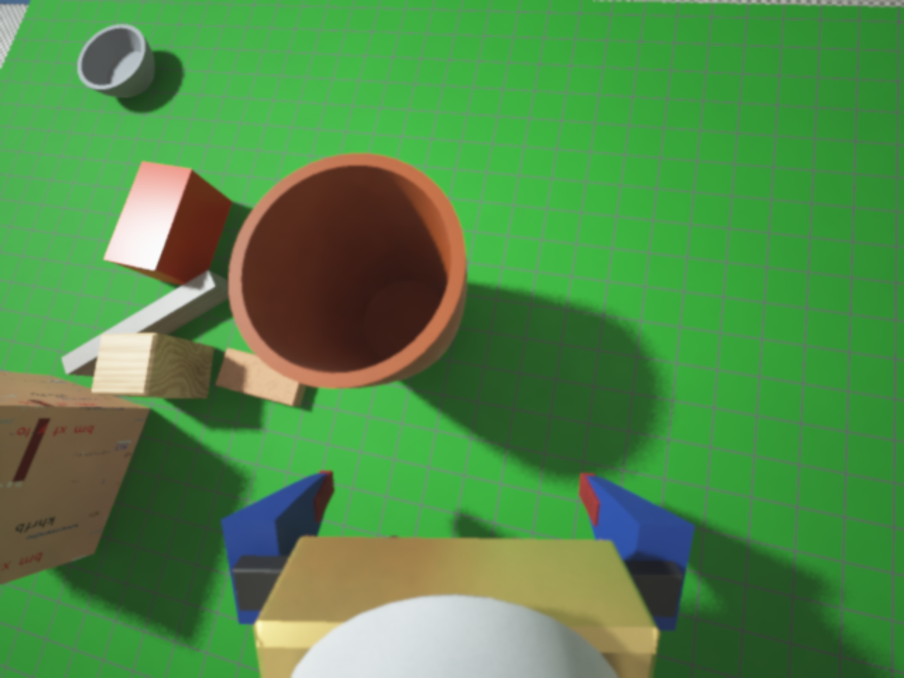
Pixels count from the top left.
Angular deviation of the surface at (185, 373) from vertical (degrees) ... 0
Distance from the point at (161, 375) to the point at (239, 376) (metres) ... 0.036
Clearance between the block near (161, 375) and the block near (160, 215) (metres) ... 0.037
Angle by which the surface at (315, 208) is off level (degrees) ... 84
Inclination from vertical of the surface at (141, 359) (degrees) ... 88
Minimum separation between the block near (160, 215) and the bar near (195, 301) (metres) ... 0.004
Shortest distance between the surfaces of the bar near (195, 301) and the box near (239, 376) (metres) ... 0.033
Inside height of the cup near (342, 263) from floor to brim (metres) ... 0.087
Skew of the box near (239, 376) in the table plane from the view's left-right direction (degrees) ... 14
